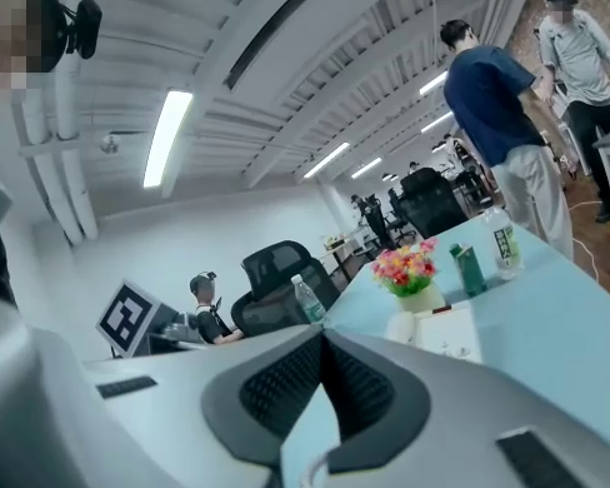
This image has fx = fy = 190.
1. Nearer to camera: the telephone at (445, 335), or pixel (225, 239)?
telephone at (445, 335)
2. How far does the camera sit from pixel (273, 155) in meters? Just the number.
3.03
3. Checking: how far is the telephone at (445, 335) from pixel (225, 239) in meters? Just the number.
3.06
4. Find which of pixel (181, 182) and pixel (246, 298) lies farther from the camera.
pixel (181, 182)
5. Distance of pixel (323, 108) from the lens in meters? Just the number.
2.30
